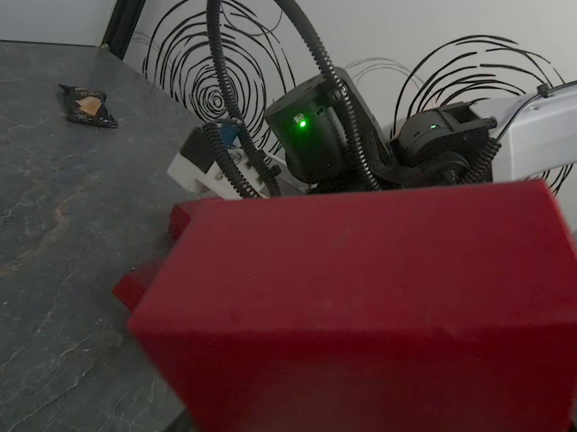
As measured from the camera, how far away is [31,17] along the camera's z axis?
672mm

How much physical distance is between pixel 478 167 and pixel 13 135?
1.599 ft

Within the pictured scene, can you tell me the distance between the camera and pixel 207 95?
0.80 metres

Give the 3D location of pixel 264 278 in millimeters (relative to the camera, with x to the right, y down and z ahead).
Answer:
(-3, 10, 75)

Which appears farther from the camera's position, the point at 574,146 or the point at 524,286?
the point at 574,146

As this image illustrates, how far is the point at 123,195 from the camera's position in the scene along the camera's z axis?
50.3 centimetres

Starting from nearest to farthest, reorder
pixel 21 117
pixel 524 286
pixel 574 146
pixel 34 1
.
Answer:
pixel 524 286
pixel 574 146
pixel 21 117
pixel 34 1

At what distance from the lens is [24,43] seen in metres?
0.65

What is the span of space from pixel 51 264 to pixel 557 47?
0.69 meters

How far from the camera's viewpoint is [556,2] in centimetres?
50.7

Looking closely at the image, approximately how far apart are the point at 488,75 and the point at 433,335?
2.127 feet

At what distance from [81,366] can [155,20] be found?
640 mm

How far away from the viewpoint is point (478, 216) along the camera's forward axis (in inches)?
2.70

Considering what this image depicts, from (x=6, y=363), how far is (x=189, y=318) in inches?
12.25

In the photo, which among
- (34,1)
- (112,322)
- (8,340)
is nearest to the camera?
(8,340)

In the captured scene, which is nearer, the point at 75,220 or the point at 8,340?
the point at 8,340

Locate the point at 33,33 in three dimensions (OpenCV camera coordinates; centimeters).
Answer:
(-37.9, -27.0, 69.0)

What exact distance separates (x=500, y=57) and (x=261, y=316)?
2.156 ft

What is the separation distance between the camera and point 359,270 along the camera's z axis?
2.75 inches

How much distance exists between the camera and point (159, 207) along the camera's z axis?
20.30 inches

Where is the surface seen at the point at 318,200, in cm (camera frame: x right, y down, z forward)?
(0.7, -0.3, 8.4)

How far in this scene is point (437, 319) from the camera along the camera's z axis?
0.06 meters

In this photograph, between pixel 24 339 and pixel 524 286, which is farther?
pixel 24 339
